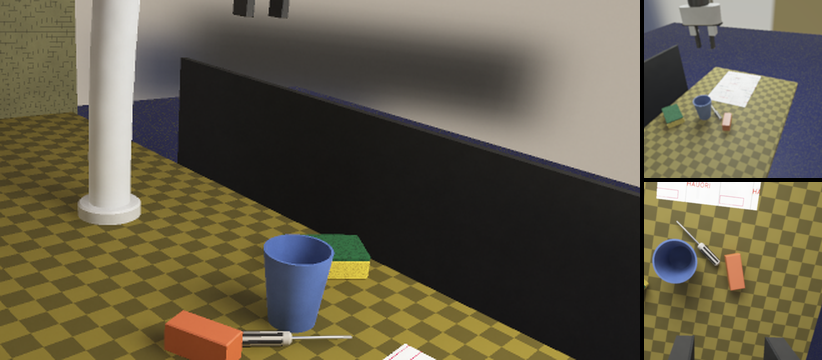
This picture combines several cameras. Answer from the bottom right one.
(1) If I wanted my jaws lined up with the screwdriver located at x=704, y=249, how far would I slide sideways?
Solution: Left 2.2 centimeters
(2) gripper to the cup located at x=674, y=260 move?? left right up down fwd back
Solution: Left 8.7 centimeters, up 1.7 centimeters, forward 33.0 centimeters
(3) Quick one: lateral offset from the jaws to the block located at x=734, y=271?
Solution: Right 4.0 centimeters
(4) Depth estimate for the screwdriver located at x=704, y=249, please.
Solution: 42.4 centimeters
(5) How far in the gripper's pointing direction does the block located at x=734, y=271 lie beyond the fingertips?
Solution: 30.5 centimeters
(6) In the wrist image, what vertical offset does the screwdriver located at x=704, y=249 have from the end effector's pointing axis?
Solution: Up 4.2 centimeters
